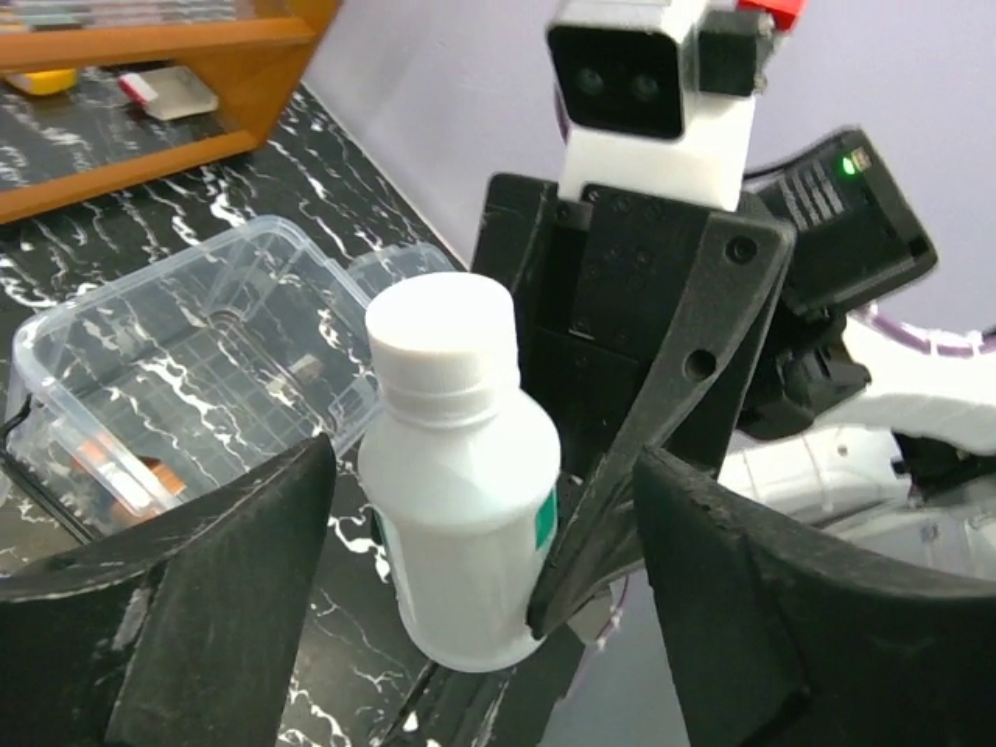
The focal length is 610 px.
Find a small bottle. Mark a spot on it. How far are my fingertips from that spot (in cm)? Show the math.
Where the fingertips would meet: at (479, 455), depth ≈ 14.9 cm
Small bottle: at (458, 466), depth ≈ 11.8 cm
Ahead = object depth − fingertip depth = 11.8 − 14.9 = -3.1 cm
Right of the fingertips ≈ -0.4 cm
Down from the fingertips ≈ -0.2 cm
Straight-line distance = √(ahead² + right² + down²) = √((-3.1)² + (-0.4)² + (-0.2)²) = 3.1 cm
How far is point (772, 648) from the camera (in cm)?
7.5
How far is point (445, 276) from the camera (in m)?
0.124
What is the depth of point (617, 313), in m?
0.194
